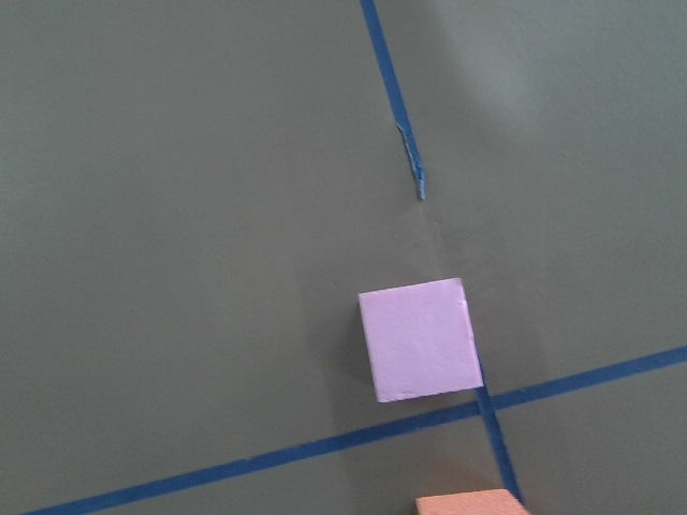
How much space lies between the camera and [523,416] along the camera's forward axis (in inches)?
13.55

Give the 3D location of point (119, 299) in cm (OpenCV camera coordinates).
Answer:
(-16.9, 3.0, 37.5)

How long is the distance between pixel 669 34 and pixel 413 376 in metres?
0.329

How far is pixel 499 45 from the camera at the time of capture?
38.6cm

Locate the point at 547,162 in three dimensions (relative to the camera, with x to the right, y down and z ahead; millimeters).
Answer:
(151, -73, 370)

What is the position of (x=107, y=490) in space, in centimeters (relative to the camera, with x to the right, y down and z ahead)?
(-16.9, 16.5, 35.5)

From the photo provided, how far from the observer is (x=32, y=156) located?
1.296 ft

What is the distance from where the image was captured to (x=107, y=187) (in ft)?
1.269

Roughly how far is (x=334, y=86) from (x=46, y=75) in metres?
0.235

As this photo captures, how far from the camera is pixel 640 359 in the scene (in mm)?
346

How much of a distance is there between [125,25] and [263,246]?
21.8 cm

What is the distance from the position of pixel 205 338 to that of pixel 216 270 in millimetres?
50

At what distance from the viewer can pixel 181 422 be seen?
1.180 feet

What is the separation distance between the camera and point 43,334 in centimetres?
37.5

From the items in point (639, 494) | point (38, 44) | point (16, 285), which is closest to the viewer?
point (639, 494)

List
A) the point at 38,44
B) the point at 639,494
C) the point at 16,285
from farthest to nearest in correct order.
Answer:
1. the point at 38,44
2. the point at 16,285
3. the point at 639,494

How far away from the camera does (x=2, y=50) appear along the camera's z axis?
0.409 m

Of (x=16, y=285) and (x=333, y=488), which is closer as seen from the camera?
(x=333, y=488)

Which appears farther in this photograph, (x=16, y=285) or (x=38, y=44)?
(x=38, y=44)

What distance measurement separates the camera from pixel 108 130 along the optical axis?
0.393m

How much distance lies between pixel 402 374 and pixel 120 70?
32.4cm

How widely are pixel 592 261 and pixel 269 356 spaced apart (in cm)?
24.2
